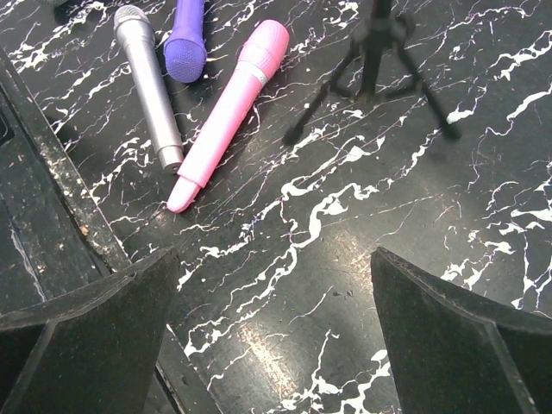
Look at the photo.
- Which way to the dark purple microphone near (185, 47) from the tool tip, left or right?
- I'd say left.
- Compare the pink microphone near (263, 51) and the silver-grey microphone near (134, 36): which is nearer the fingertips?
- The pink microphone sits closer.
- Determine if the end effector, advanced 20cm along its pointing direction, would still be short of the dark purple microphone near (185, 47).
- Yes.
